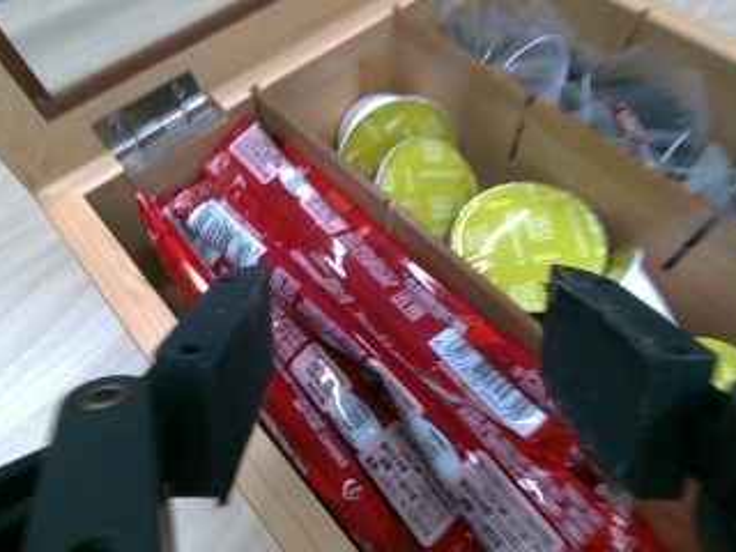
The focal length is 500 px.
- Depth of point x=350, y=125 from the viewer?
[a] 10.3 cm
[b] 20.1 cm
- b
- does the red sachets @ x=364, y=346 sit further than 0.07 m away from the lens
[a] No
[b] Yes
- b
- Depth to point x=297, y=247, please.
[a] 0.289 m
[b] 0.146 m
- b
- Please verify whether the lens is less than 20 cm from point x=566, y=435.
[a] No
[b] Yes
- b
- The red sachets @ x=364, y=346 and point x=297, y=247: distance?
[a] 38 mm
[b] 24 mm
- a
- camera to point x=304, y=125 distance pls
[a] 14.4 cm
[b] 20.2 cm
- b
